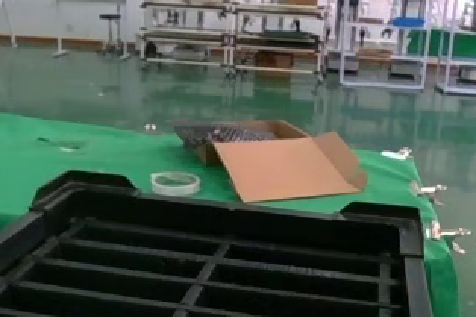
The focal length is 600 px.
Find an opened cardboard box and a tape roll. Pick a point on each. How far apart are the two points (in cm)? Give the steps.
Opened cardboard box: at (281, 166), depth ≈ 109.4 cm
Tape roll: at (175, 184), depth ≈ 108.4 cm
Gap across the image ≈ 19.6 cm
Depth gap = 109.4 - 108.4 = 1.0 cm
Total distance = sqrt(gap across the image^2 + depth gap^2) = sqrt(19.6^2 + 1.0^2) = 19.6 cm
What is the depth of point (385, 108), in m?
5.309
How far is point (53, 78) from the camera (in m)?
5.735
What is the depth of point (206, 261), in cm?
48.7
